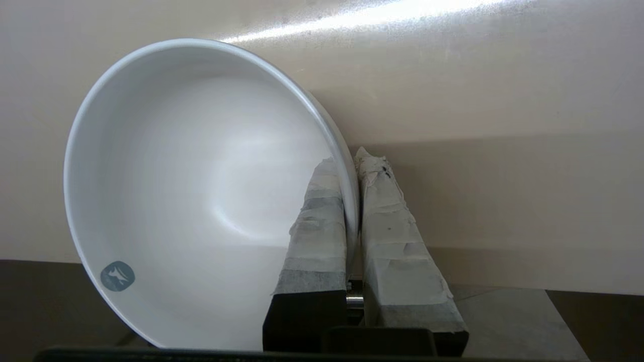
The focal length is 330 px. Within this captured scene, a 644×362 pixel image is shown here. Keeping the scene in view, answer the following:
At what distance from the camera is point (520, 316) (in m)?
1.116

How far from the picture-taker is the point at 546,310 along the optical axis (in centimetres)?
108.2

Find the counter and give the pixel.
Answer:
(503, 191)

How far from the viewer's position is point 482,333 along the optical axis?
1.169m

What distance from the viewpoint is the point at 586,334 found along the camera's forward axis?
58.0 centimetres

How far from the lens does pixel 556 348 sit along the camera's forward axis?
1.113 metres

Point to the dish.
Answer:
[201, 191]

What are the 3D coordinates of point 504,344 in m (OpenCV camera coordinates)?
(0.646, 0.578, 1.149)

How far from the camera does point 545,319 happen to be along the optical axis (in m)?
1.092

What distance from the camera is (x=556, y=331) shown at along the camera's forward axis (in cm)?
109.6

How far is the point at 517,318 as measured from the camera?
1120 millimetres
